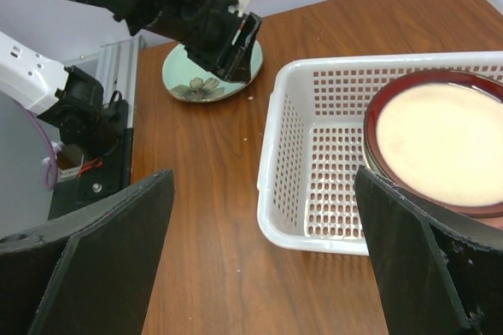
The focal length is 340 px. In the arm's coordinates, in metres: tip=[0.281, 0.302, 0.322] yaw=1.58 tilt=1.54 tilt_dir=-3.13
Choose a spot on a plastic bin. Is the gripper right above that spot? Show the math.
Plastic bin: at (321, 96)
Where the gripper would land: (307, 309)
Gap right in the picture ≈ 0.045 m
Gap up in the picture ≈ 0.274 m
Picture right, in the arm's axes = (cos(yaw), sin(yaw)) = (cos(1.58), sin(1.58)) = (-0.009, 1.000)
Picture up, in the arm's axes = (-sin(yaw), cos(yaw)) = (-1.000, -0.009)
Move = gap right × picture right + gap up × picture up = 0.045 × (-0.009, 1.000) + 0.274 × (-1.000, -0.009) = (-0.274, 0.043) m
Goal = tip + move = (0.281, 0.302) + (-0.274, 0.043) = (0.007, 0.345) m
Distance to move = √((-0.274)² + 0.043²) = 0.277 m
Lined up (within 0.02 m)? 0.277 ≥ 0.02, so no
